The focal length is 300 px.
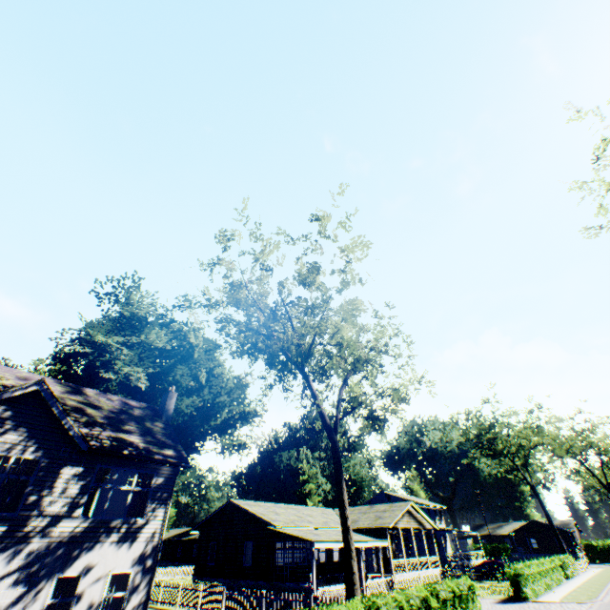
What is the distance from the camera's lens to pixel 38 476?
12539mm

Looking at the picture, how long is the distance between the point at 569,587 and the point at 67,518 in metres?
37.4

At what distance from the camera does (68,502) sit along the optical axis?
12.8 metres

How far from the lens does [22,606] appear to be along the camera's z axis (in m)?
10.9

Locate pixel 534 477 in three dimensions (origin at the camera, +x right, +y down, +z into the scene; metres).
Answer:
(36.26, 27.37, 48.25)

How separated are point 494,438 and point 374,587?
3205 cm

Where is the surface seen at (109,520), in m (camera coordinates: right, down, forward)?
(-8.75, 9.64, 13.62)

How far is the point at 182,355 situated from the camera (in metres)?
50.7

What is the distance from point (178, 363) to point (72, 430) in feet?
107

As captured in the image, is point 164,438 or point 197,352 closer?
point 164,438

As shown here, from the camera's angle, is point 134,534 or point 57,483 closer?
point 57,483

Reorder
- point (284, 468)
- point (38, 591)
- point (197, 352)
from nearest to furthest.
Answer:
point (38, 591)
point (197, 352)
point (284, 468)

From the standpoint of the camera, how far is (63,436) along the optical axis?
44.9ft

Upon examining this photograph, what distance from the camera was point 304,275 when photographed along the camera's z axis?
60.7 ft

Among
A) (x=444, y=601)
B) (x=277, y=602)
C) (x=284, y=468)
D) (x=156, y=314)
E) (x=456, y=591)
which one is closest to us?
(x=444, y=601)

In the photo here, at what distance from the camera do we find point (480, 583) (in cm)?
2962

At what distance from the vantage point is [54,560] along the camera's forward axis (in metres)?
11.9

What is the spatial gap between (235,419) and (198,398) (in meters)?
8.44

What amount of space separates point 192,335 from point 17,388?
1519 inches

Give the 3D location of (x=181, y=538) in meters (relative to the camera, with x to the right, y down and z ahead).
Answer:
(-21.94, 41.60, 54.22)

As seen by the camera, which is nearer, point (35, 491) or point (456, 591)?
point (35, 491)

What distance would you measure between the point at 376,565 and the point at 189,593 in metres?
19.5

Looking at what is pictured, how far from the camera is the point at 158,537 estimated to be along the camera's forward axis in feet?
48.4
